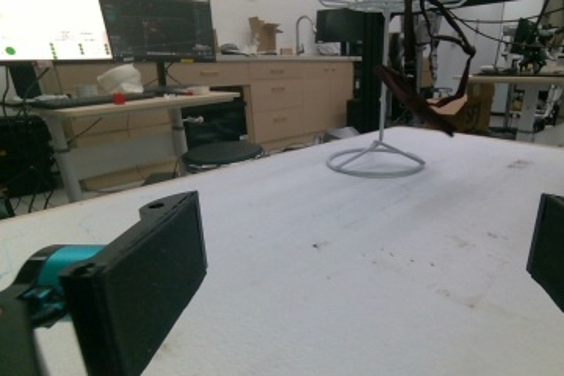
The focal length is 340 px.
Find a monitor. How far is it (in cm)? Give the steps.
Pixel: (160, 28)
Edges: (108, 31), (213, 31)
Span in the image = 213 - 108 = 105 px
Real span ≈ 52.3 cm
Distance = focal length × real span / span in the image = 340 × 52.3 / 105 = 169.4 cm
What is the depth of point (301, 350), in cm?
17.0
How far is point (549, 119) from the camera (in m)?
2.408
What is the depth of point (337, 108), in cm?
355.7
